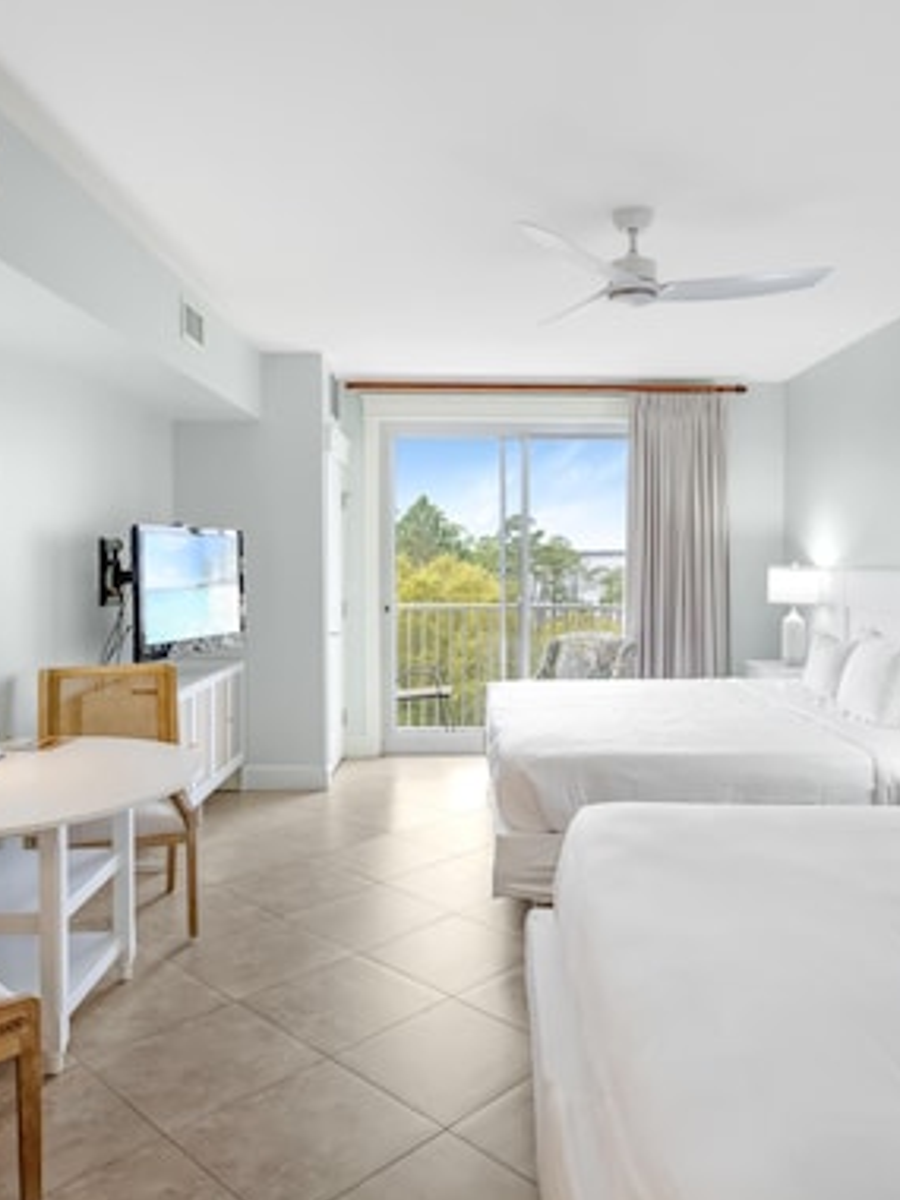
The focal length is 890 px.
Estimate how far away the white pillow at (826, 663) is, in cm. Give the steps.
Edges: (836, 636), (815, 698)
True span: about 31.2 cm
Span in the image = sqrt((836 - 815)^2 + (698 - 636)^2) = 65 px
Depth = focal length * true span / span in the image = 890 * 31.2 / 65 = 427.2 cm
